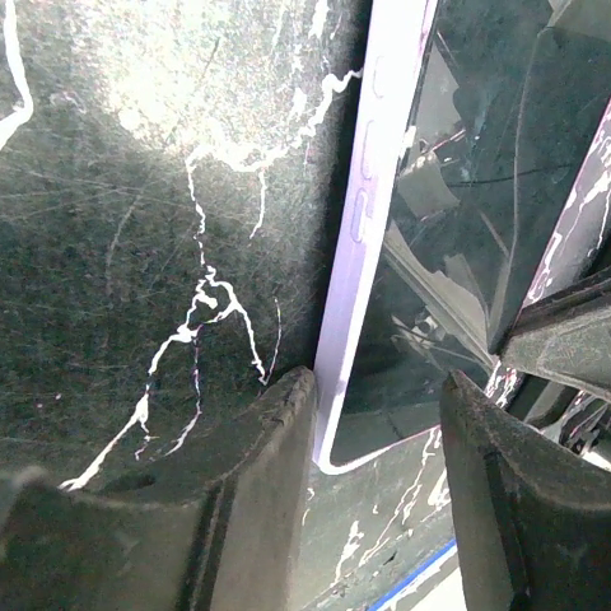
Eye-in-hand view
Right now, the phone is 80 mm from the gripper tips.
